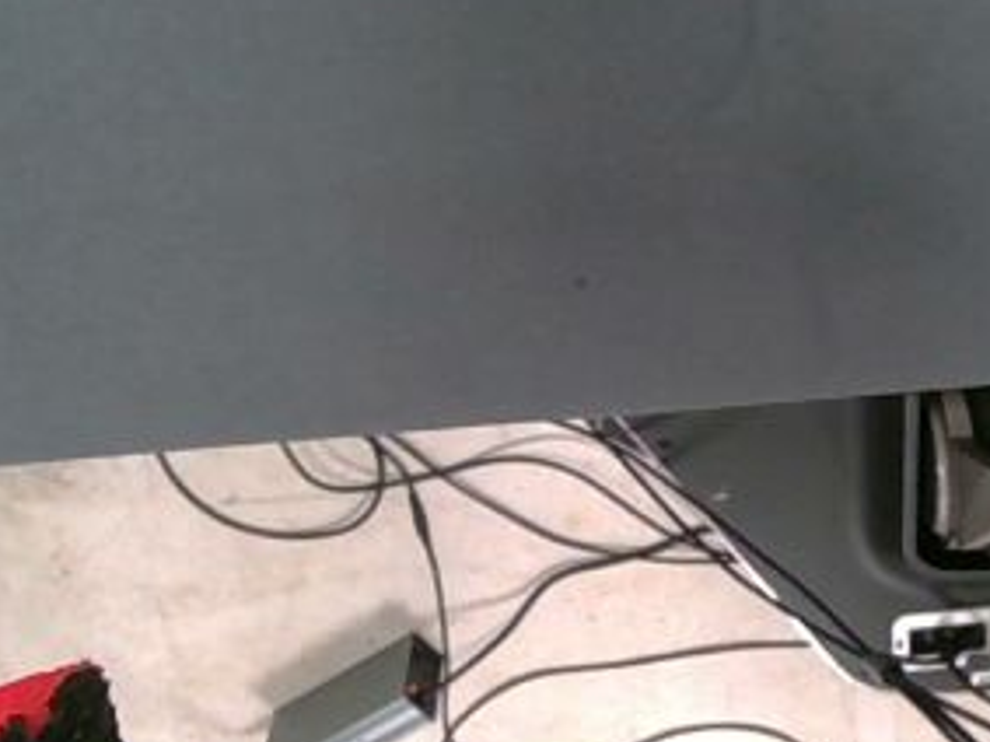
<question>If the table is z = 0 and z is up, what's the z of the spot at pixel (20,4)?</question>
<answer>0.0 inches</answer>
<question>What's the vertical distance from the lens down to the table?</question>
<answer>8.9 inches</answer>
